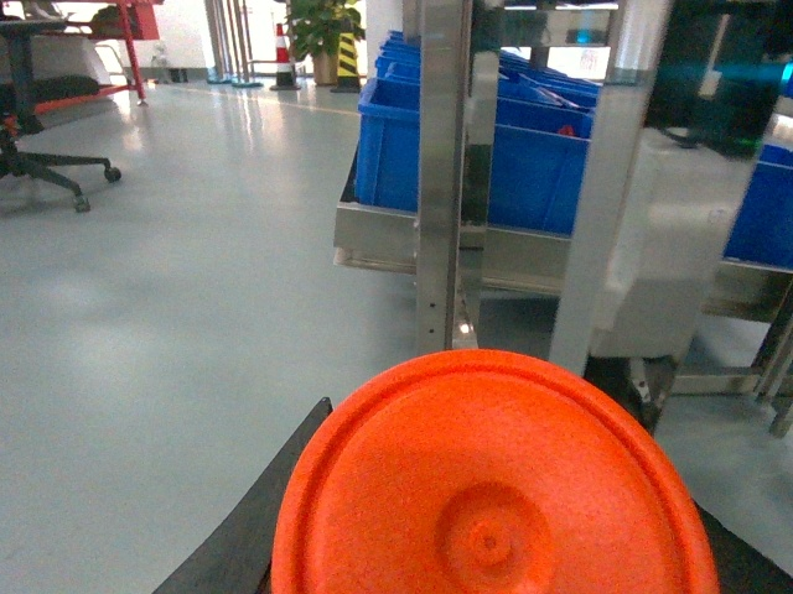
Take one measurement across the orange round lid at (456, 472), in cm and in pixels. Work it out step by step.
Real size: about 5.0 cm
Opposite edges: (294, 472), (674, 472)
Size in pixels = 674 - 294 = 380 px
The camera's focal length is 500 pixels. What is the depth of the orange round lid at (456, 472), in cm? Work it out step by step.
Depth = focal length * real size / size in pixels = 500 * 5.0 / 380 = 6.6 cm
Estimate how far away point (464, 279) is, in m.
0.74
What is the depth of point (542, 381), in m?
0.07
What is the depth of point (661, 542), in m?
0.06
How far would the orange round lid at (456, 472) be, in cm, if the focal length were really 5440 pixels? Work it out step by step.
Depth = focal length * real size / size in pixels = 5440 * 5.0 / 380 = 71.6 cm
